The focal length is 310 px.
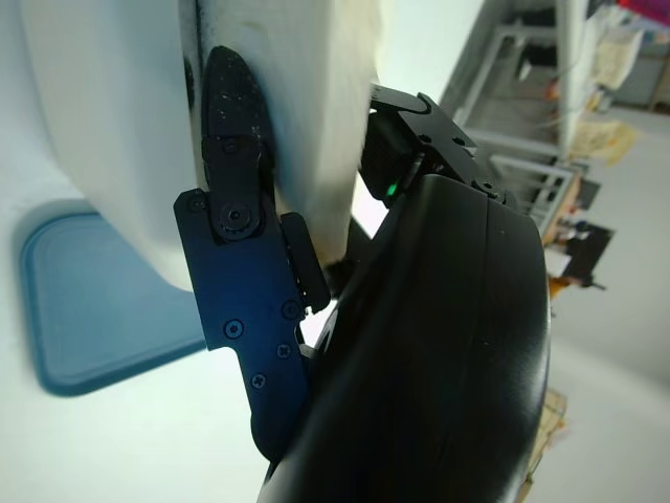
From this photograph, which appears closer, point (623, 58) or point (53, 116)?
point (53, 116)

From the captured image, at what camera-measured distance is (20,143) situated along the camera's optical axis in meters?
0.192

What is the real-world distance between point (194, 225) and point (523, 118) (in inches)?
117.51

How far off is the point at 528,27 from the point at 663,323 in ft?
9.443

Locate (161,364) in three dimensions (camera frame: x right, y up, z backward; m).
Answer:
(-0.168, -0.122, -0.325)

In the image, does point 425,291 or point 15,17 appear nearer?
point 425,291

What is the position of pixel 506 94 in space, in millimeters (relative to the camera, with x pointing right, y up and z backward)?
(1460, 1211, -2504)

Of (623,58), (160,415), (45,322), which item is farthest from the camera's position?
(623,58)

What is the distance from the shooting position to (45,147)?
201 mm

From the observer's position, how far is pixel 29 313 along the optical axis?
231 millimetres

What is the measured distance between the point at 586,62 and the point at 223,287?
61.64 inches

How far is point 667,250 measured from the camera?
9.548 ft

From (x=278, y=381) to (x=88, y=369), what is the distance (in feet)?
0.964

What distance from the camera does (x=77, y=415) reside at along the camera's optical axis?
282 mm

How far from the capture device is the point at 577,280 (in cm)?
293.2

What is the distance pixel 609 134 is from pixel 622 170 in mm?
2464

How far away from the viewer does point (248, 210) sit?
0.247 ft

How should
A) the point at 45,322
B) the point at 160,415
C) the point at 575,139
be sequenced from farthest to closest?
the point at 575,139 > the point at 160,415 > the point at 45,322

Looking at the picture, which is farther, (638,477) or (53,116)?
(638,477)

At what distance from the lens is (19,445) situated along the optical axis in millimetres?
254

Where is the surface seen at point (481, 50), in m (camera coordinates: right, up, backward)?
(1.023, 1.270, -2.031)

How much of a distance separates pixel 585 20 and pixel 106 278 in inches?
53.52

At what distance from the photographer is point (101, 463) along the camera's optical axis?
31.8 centimetres
